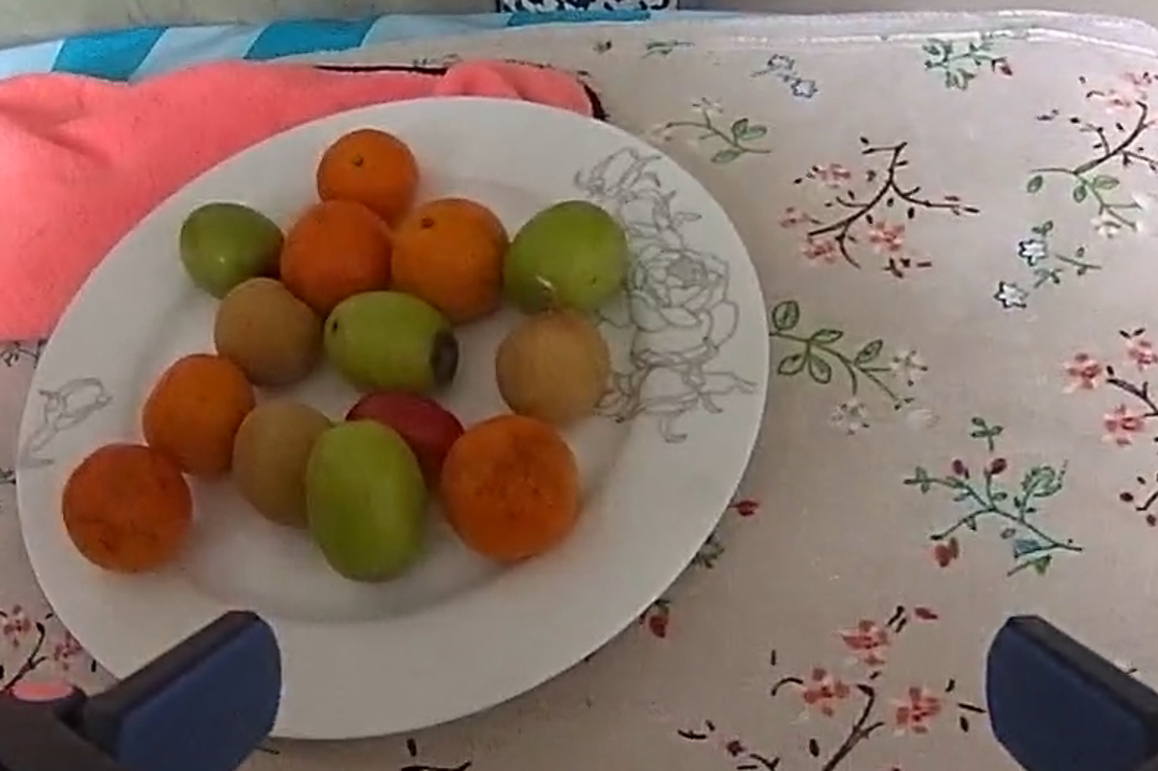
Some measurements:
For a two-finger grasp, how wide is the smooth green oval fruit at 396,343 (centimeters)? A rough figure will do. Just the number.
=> 3
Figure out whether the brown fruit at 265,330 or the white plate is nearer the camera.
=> white plate
